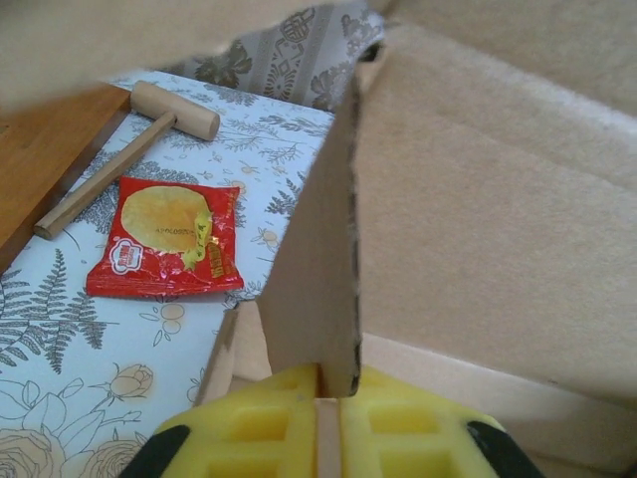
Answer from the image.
- Viewed in portrait after a clockwise quarter-turn, does the red snack packet at (171,238) lie toward the bottom or top?
A) bottom
B) top
- B)
- Splitting the image down the middle, would the right piece hold more or less of the wooden mallet than the left piece?
A) more
B) less
- B)
- Suppose the image is rotated 180 degrees. Which of the wooden mallet or the red snack packet at (171,238) would end up nearer the bottom edge?
A) the wooden mallet
B) the red snack packet
- A)
- In a NumPy image array indexed as img[row, col] with row 0 at the top, is the row index of the red snack packet at (171,238) smaller than that of the wooden mallet?
A) no
B) yes
- A)
